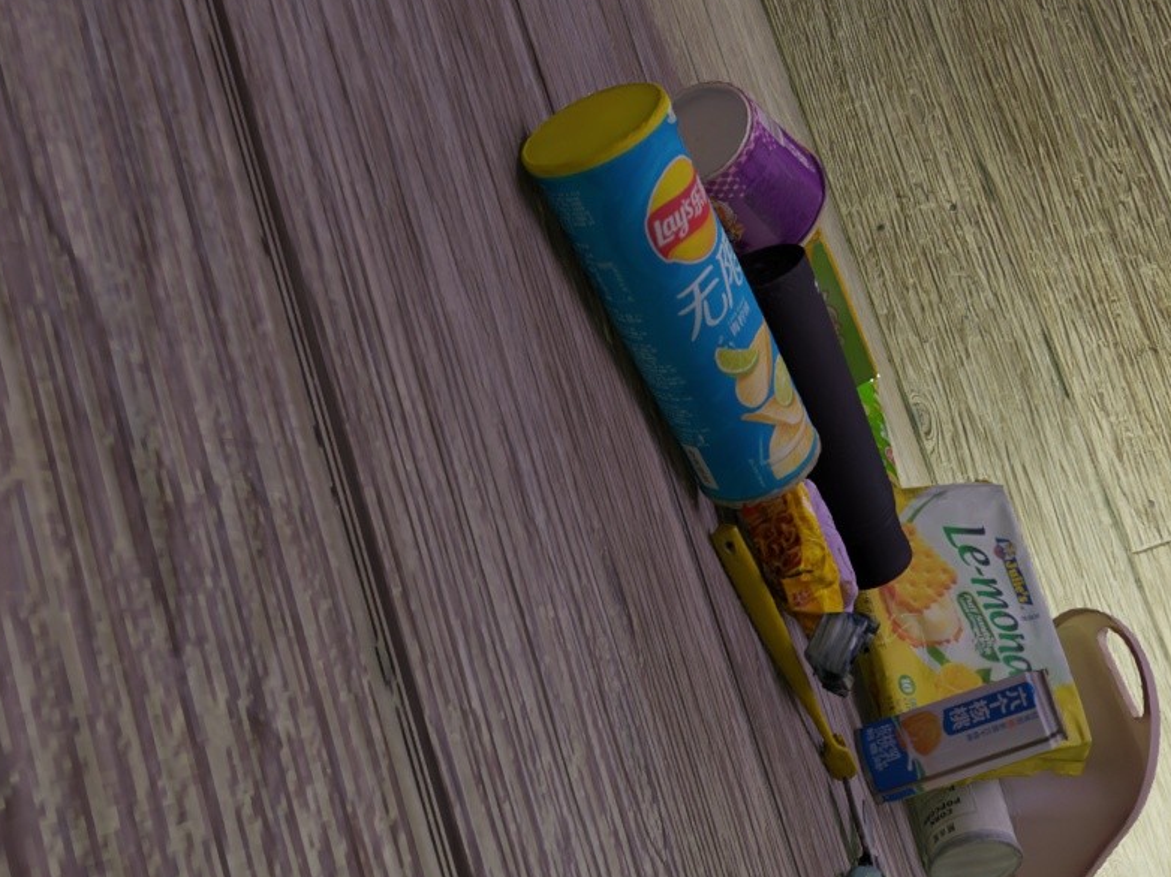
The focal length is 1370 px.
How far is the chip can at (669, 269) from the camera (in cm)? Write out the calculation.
Edge pixels: (581, 97), (779, 494)
Actual span parallel to the image plane ~ 21.6 cm
Span in pixels = sqrt((779 - 581)**2 + (494 - 97)**2) = 444 px
Distance = focal length * actual span / span in pixels = 1370 * 21.6 / 444 = 66.6 cm
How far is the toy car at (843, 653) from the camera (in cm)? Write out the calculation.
Edge pixels: (859, 612), (826, 690)
Actual span parallel to the image plane ~ 4.8 cm
Span in pixels = sqrt((859 - 826)**2 + (690 - 612)**2) = 85 px
Distance = focal length * actual span / span in pixels = 1370 * 4.8 / 85 = 77.4 cm
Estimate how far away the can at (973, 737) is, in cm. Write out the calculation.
Edge pixels: (864, 769), (1056, 705)
Actual span parallel to the image plane ~ 13.6 cm
Span in pixels = sqrt((1056 - 864)**2 + (769 - 705)**2) = 202 px
Distance = focal length * actual span / span in pixels = 1370 * 13.6 / 202 = 92.2 cm
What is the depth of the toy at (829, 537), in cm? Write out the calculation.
Edge pixels: (808, 479), (851, 611)
Actual span parallel to the image plane ~ 8.9 cm
Span in pixels = sqrt((851 - 808)**2 + (611 - 479)**2) = 139 px
Distance = focal length * actual span / span in pixels = 1370 * 8.9 / 139 = 87.7 cm
